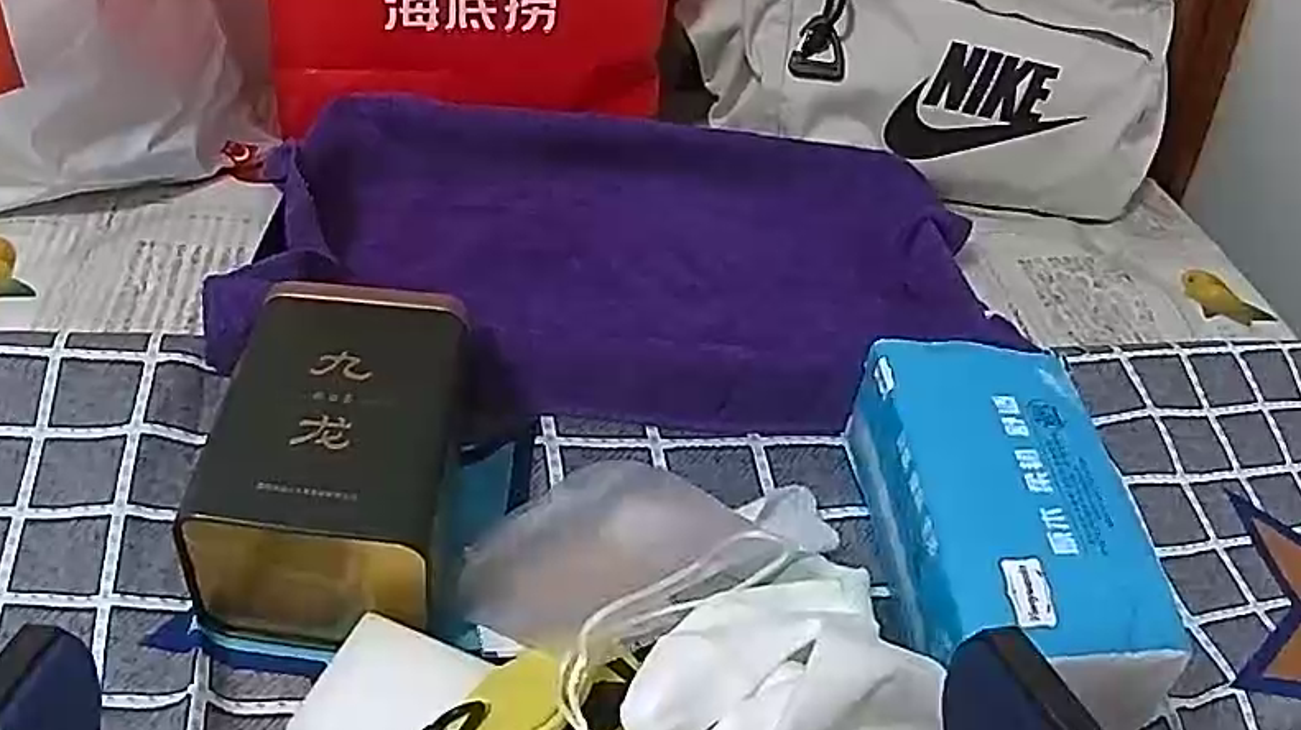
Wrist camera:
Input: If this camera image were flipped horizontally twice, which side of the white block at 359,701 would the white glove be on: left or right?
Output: Right.
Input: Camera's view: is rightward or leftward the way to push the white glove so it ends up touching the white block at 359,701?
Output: Leftward.
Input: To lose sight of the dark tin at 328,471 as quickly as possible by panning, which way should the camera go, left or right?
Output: Right.
